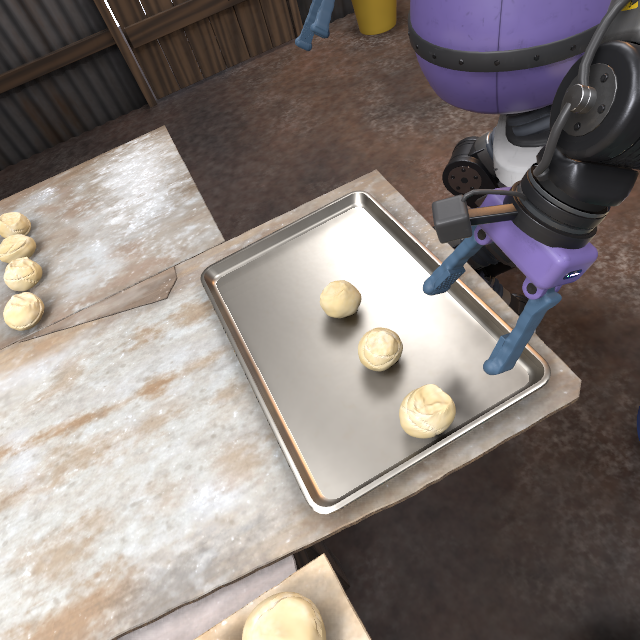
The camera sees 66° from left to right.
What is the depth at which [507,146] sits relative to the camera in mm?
963

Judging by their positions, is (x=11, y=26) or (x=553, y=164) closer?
(x=553, y=164)

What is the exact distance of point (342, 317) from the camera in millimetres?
582

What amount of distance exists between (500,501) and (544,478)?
114 mm

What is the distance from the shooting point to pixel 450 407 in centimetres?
45.6

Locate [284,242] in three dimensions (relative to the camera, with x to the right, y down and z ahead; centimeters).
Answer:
(-5.1, -11.1, 70.0)

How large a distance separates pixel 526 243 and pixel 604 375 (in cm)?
103.9

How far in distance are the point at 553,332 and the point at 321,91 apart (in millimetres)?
1742

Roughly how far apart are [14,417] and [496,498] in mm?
966

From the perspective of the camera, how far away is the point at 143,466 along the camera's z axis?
1.745ft

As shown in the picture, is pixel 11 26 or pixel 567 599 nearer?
pixel 567 599

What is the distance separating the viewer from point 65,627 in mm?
448

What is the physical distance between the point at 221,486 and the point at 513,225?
36.8 cm

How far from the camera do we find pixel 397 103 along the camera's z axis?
87.06 inches

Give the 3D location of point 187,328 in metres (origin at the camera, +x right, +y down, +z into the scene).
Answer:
(-0.175, 0.011, 0.644)

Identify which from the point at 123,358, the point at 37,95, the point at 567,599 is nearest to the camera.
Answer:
the point at 123,358

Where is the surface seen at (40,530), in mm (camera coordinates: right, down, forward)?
(-295, 222, 514)

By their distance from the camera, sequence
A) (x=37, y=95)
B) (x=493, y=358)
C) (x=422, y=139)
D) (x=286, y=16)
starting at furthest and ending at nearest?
1. (x=286, y=16)
2. (x=37, y=95)
3. (x=422, y=139)
4. (x=493, y=358)

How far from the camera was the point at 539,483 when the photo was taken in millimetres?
1102

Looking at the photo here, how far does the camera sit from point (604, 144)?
288mm

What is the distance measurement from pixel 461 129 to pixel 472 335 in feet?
5.568

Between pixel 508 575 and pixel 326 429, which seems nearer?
pixel 326 429

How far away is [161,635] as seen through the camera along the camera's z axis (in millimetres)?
434
